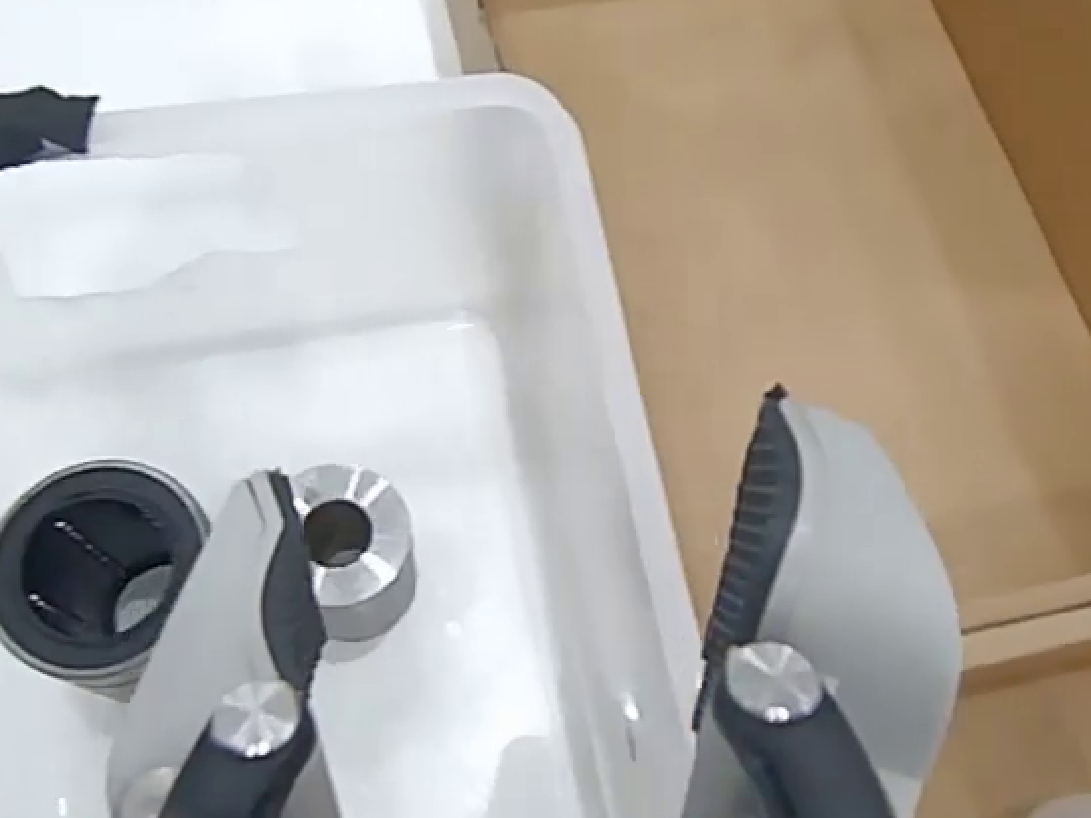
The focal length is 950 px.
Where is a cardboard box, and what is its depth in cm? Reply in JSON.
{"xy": [1007, 111], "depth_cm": 36.3}
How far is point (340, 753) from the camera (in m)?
0.274
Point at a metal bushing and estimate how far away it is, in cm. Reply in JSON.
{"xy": [91, 554], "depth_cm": 24.0}
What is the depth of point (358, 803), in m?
0.269
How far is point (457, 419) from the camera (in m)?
0.311
